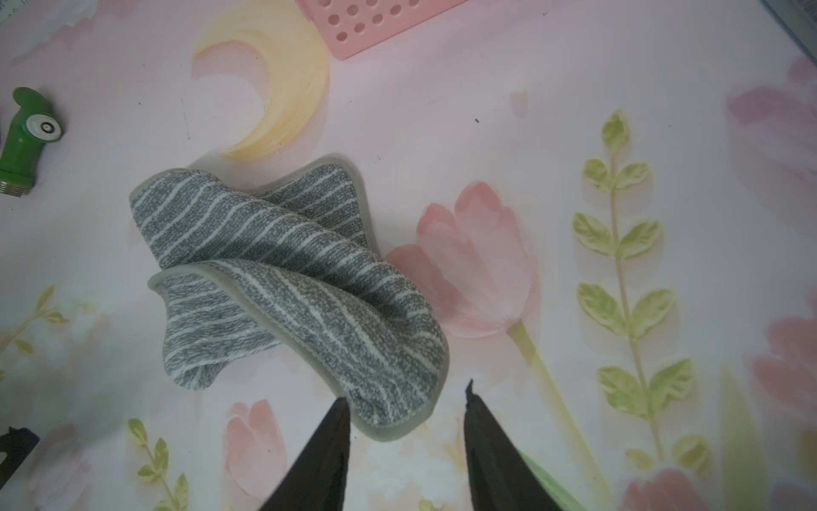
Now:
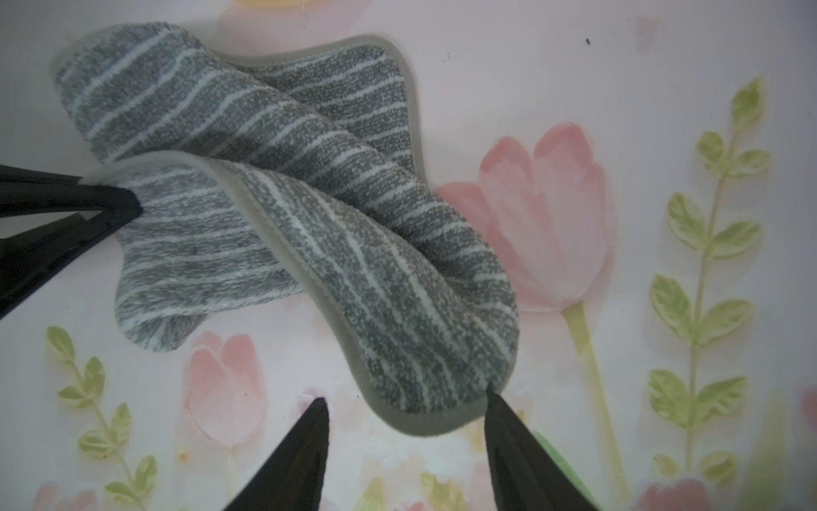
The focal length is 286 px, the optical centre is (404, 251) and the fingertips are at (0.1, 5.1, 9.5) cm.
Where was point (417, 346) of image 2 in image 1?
[375, 375]
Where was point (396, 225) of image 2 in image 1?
[352, 283]
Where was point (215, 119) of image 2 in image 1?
[226, 222]
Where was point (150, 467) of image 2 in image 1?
out of view
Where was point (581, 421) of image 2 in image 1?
[548, 428]
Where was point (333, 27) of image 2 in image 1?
[300, 158]
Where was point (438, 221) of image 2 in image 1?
[378, 276]
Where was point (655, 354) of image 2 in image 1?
[599, 353]
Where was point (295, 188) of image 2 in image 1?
[272, 282]
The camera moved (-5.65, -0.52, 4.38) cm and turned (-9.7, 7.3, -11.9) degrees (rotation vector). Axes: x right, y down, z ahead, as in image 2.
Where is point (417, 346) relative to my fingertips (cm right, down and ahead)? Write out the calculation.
Same point in image 1: (375, 375)
Lens distortion: small
Without the rotation = (375, 375) rotated by (9.7, -7.3, 11.9) degrees = (321, 312)
Parallax in x = 321 − 417 = -96 px
Pixels from centre = 321 − 404 = -83 px
Depth = (focal length × move right − pixels from centre × move ahead) / parallax = (286 × (-5.65) − (-83) × 4.38) / (-96) = (-1615.9 − (-363.54)) / (-96) = -1252.36 / (-96) = 13.0 cm
Right of the camera ≈ 0.6 cm
Down from the camera ≈ 4.1 cm
Offset = (right, down, depth) − fingertips = (0.6, 4.1, 13.0) − (0.1, 5.1, 9.5) = (0.5, -1.0, 3.5) cm
Between the fingers? no
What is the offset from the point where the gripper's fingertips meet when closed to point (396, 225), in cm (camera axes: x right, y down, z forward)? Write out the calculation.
Same point in image 1: (352, 283)
Lens distortion: small
Without the rotation = (352, 283) rotated by (9.7, -7.3, 11.9) degrees = (313, 219)
Parallax in x = 313 − 396 = -83 px
Pixels from centre = 313 − 404 = -91 px
Depth = (focal length × move right − pixels from centre × move ahead) / parallax = (286 × (-5.65) − (-91) × 4.38) / (-83) = (-1615.9 − (-398.58)) / (-83) = -1217.32 / (-83) = 14.7 cm
Right of the camera = (x − centre x) × depth / focal length = (396 − 404) × 14.7 / 286 = -0.4 cm
Down from the camera = (y − centre y) × depth / focal length = (225 − 251) × 14.7 / 286 = -1.3 cm
Offset = (right, down, depth) − fingertips = (-0.4, -1.3, 14.7) − (0.1, 5.1, 9.5) = (-0.5, -6.4, 5.2) cm
Between the fingers? no
